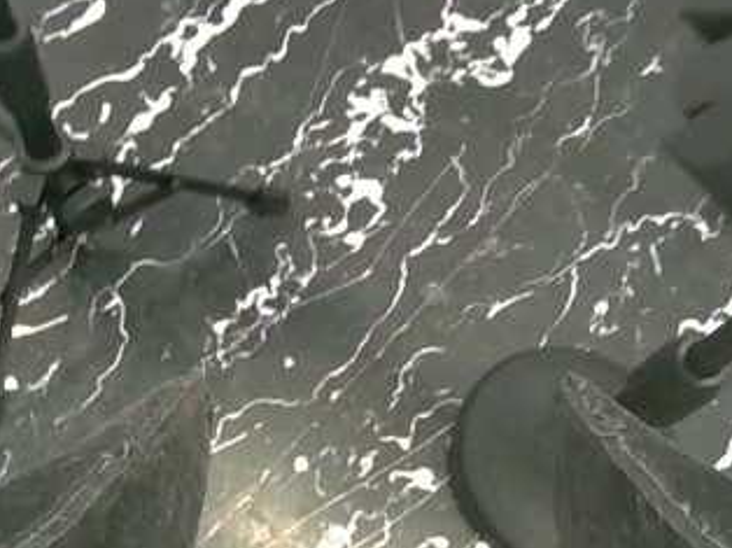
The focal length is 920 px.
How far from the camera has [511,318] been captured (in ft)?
1.51

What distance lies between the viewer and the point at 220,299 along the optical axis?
44.6 cm

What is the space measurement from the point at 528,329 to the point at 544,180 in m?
0.09

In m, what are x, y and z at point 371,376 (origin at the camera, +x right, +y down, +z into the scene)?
(0.003, 0.049, 0.439)

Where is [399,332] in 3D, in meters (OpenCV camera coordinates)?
(0.017, 0.029, 0.450)

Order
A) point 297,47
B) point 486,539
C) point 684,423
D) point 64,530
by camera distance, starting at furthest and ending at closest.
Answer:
point 297,47, point 684,423, point 486,539, point 64,530

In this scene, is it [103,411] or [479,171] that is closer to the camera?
[103,411]

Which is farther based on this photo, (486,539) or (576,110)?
(576,110)

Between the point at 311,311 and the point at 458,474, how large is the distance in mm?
105

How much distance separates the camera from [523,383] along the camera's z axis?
429mm

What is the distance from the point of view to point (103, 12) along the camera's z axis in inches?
19.98

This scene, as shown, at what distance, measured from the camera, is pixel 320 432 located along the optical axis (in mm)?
425

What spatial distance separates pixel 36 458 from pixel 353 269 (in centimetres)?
17.2

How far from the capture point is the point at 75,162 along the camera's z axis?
0.37 m

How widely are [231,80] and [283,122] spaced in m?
0.04

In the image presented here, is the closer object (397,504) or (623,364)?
(397,504)

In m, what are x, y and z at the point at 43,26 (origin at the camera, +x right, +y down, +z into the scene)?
(-0.175, -0.134, 0.499)

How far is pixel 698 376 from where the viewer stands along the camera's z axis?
296 millimetres

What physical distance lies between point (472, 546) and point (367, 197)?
0.601ft

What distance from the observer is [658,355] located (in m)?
0.31

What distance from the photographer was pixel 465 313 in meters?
0.46

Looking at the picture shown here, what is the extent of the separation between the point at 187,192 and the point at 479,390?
0.582ft

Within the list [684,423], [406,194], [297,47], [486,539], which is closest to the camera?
[486,539]
